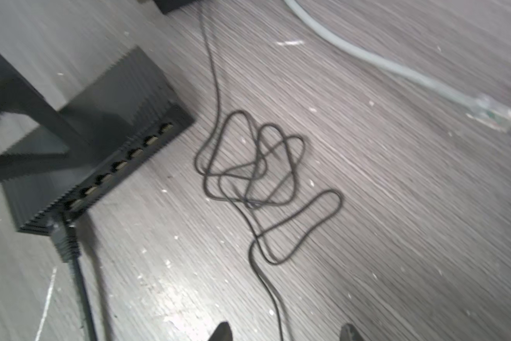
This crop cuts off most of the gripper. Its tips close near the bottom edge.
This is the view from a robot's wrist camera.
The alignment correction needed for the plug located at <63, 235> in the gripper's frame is 15.8 centimeters to the left and 2.4 centimeters down.
